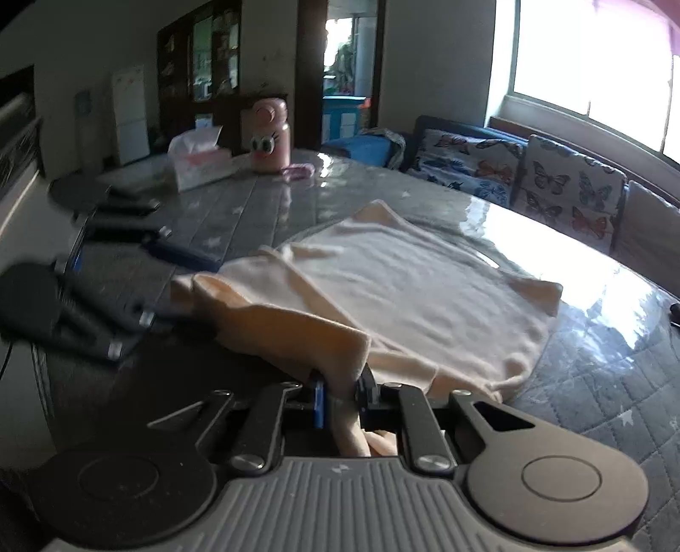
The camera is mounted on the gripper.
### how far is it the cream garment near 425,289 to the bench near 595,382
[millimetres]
Close to 200 millimetres.

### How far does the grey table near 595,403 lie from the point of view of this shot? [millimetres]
Somewhere near 196 millimetres.

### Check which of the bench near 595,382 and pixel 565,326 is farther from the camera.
It's pixel 565,326.

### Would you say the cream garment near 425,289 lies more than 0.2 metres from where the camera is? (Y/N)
Y

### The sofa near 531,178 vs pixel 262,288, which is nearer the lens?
I'd say pixel 262,288.

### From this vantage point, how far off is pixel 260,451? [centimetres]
Roughly 6.0 centimetres from the viewpoint.

